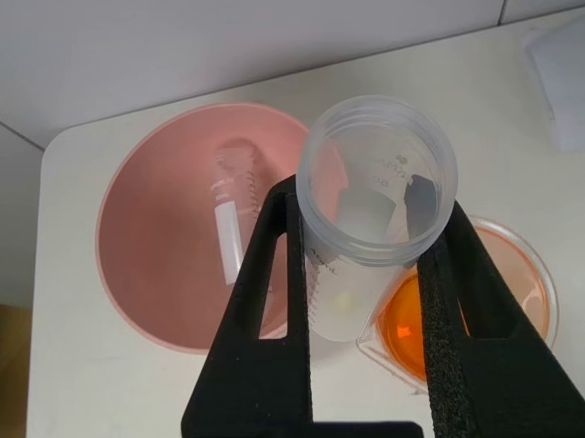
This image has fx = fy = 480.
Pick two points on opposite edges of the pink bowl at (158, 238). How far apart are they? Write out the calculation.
Physical size ≈ 14.4 cm
Edge pixels: (131, 323), (238, 103)
Apparent size = √((238 − 131)² + (323 − 103)²) = 245 px
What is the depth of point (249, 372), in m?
0.07
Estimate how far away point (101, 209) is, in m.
0.29
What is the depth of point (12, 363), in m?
1.22
